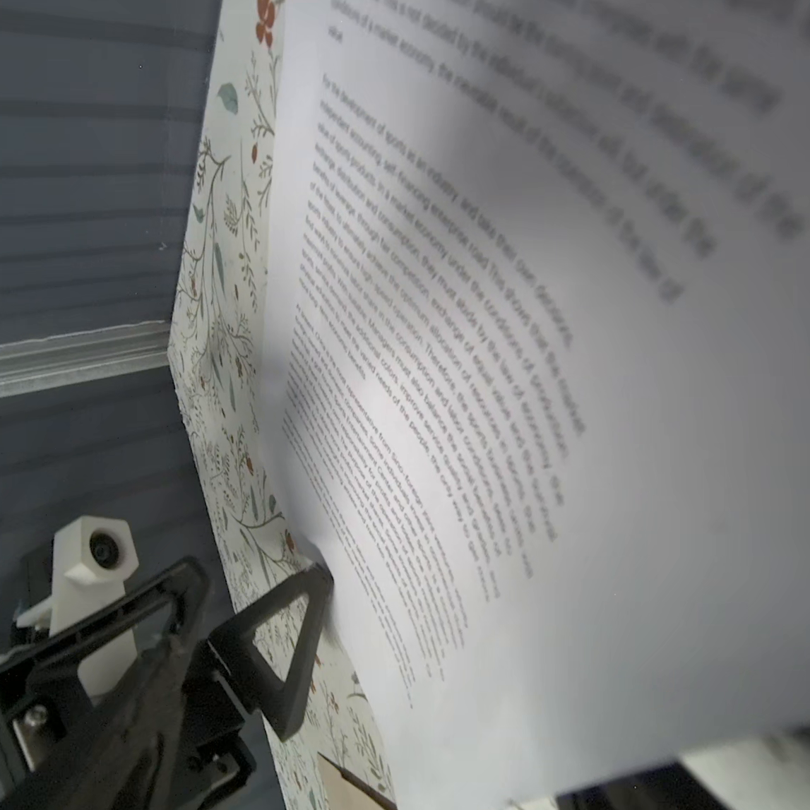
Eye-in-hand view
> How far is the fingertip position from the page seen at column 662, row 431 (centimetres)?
Straight-line range from the fingertips to the page seen at column 662, row 431: 7.2cm.
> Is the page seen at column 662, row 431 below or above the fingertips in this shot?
In the shot, the page seen at column 662, row 431 is above the fingertips.
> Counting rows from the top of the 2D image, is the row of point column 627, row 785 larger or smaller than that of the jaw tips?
The row number is larger for point column 627, row 785.
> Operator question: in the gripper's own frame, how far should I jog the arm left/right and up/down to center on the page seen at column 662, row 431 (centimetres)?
The sideways and vertical offset from the gripper's axis to the page seen at column 662, row 431 is 5.4cm to the right and 4.6cm up.
